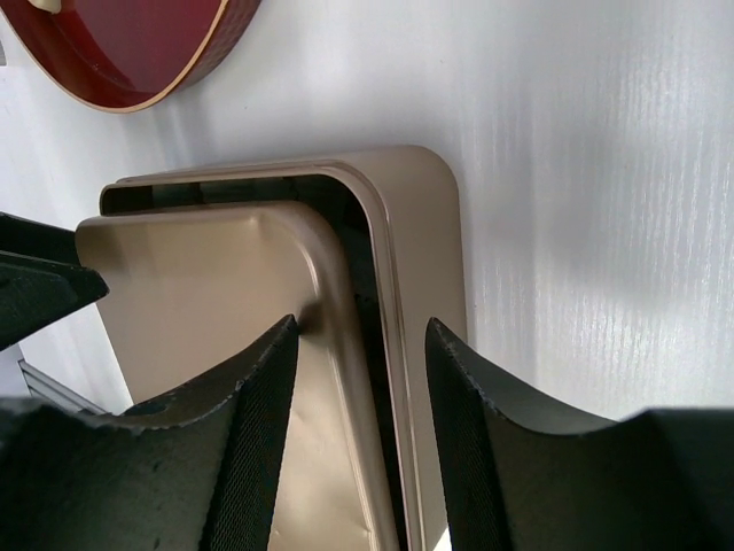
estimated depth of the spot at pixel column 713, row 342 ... 14.5 centimetres.
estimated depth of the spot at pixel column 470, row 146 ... 17.2 centimetres.
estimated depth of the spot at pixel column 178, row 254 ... 18.1 centimetres.
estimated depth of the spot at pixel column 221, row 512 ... 7.3 centimetres.
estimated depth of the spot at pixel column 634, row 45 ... 13.3 centimetres.
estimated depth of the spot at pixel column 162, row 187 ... 21.2 centimetres.
